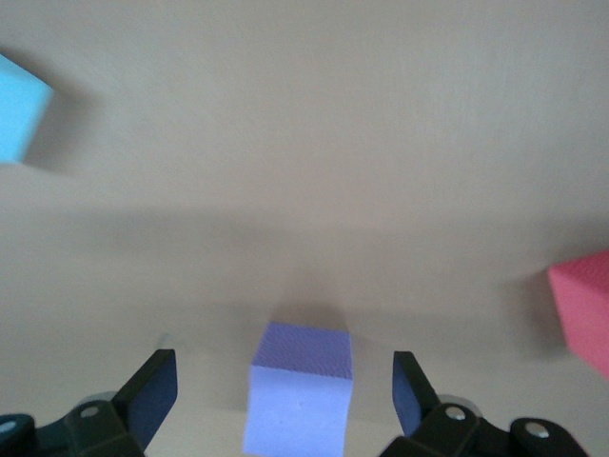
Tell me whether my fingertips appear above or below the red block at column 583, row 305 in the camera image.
Below.

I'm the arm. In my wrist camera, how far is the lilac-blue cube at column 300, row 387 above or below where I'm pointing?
1.0in down.

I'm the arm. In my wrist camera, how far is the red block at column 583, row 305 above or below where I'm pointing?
0.6in up.

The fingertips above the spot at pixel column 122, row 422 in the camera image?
Yes.

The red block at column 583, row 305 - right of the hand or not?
Yes.

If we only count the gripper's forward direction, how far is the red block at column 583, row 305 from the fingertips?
Roughly 1.9in.

